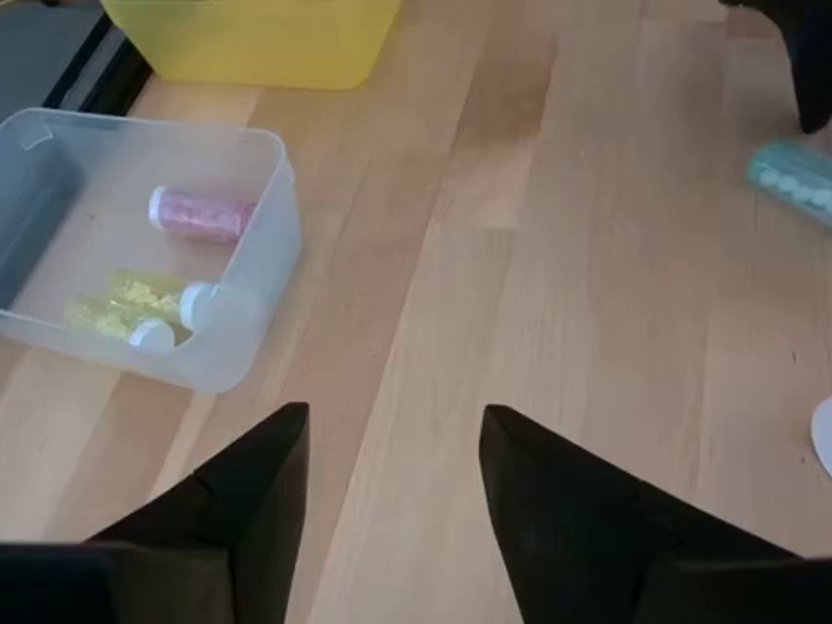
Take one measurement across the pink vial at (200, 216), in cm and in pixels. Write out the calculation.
Physical size: about 2.5 cm
Opposite edges: (197, 239), (203, 196)
Size in pixels = sqrt((203 - 197)^2 + (239 - 196)^2) = 43 px
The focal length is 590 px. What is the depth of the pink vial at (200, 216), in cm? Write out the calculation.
Distance = focal length * physical size / size in pixels = 590 * 2.5 / 43 = 34.3 cm
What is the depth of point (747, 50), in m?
0.344
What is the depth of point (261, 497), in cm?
7.0
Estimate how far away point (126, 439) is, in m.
0.305
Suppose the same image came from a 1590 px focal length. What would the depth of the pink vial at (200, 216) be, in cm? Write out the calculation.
Distance = focal length * physical size / size in pixels = 1590 * 2.5 / 43 = 92.4 cm
